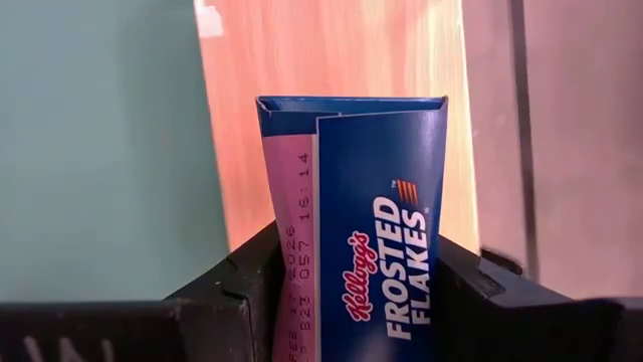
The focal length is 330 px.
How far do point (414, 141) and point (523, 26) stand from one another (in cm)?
162.4

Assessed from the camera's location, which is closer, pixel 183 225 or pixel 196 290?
pixel 196 290

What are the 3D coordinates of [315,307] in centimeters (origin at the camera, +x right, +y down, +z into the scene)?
(-0.1, 2.8, 7.3)

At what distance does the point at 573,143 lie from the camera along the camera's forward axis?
4.703 feet

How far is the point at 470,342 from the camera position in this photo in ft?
0.208

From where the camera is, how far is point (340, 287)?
0.071 meters

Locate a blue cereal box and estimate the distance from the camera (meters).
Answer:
(357,221), 0.070 meters

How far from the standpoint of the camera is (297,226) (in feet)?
0.238

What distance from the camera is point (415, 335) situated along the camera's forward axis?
7.2cm

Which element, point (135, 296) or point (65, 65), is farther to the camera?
point (135, 296)

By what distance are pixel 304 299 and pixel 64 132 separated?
0.237m

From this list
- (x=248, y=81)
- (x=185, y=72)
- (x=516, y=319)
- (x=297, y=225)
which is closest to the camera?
(x=516, y=319)

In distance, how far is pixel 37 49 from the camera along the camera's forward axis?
0.215m

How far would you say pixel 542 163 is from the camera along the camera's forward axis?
4.631 ft

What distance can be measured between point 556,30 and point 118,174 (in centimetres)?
170.4

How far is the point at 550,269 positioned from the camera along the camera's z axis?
1.480 m

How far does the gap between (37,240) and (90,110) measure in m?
0.098

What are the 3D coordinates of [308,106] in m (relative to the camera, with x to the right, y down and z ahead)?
(-0.002, -0.016, 0.069)
